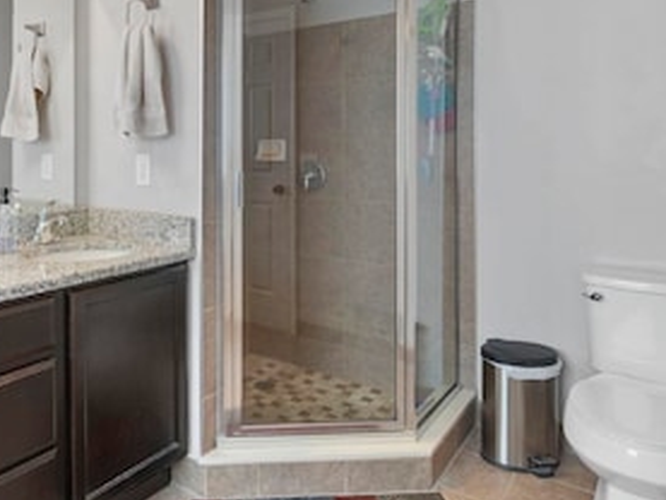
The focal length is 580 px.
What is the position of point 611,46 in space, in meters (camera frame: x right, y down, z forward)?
(1.03, -0.81, 2.49)

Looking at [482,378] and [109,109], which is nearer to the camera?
[109,109]

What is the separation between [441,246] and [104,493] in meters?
1.71

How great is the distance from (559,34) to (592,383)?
4.39 ft

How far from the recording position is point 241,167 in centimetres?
216

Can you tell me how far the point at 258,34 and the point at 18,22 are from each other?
3.04 feet

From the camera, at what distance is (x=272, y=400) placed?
2468mm

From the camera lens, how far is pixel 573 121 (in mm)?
2596

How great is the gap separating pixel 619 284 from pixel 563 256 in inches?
11.1

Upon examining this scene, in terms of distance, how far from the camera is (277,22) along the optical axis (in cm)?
227

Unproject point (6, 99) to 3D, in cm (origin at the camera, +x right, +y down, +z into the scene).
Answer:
(-120, -55, 189)

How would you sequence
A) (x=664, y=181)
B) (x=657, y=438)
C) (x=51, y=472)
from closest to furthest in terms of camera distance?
1. (x=51, y=472)
2. (x=657, y=438)
3. (x=664, y=181)

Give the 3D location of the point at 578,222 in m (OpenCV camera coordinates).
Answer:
(0.93, -0.14, 2.66)

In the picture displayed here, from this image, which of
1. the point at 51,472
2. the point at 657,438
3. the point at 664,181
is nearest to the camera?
the point at 51,472

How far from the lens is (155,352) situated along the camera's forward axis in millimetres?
1968

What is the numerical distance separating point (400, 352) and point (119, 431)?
115 centimetres

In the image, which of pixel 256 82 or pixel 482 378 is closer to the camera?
pixel 256 82

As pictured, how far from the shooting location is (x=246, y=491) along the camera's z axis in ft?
7.25

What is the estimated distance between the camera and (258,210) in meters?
2.33

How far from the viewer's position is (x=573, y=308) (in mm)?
2716

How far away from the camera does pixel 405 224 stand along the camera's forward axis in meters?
2.49

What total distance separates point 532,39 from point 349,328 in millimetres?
1471
